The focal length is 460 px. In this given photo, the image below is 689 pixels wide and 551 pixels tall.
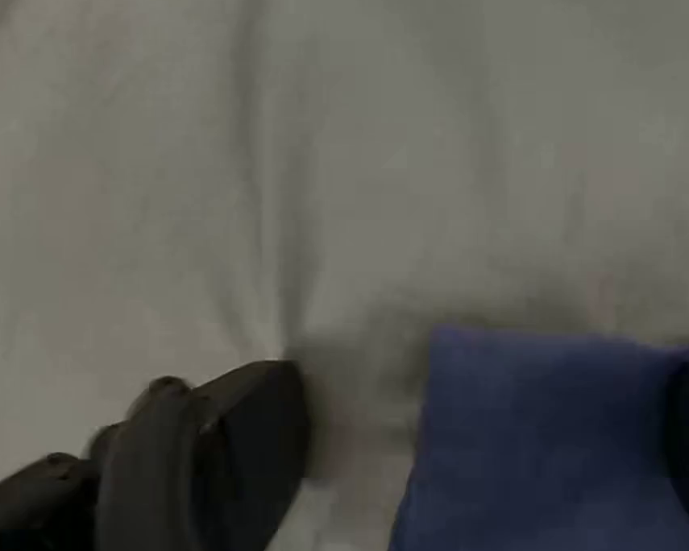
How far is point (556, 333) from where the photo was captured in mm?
94

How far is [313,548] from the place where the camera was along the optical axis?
3.94 inches

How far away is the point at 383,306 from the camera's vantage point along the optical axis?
105 mm

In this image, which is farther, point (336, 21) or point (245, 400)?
point (336, 21)

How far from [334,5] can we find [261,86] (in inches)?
1.39

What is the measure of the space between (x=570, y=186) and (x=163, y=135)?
0.381 ft

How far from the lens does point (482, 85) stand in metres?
0.109

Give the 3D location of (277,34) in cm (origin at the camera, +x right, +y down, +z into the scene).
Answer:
(-2.4, -7.2, 12.9)

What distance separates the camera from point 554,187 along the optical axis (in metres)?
0.100

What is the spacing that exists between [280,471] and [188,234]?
6.3 centimetres

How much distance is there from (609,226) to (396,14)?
0.087 metres

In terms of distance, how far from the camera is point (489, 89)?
0.356 feet

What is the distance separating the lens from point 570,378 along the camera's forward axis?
0.314 ft

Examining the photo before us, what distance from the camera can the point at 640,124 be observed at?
0.316 ft

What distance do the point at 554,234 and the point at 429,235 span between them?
30mm

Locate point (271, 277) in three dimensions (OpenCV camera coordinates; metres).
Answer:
(-0.018, 0.001, 0.113)

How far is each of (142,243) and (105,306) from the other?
0.021 m

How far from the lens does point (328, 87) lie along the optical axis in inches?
4.72

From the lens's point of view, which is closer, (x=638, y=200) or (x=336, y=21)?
(x=638, y=200)

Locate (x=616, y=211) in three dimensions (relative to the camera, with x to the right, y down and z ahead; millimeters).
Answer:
(64, -13, 95)
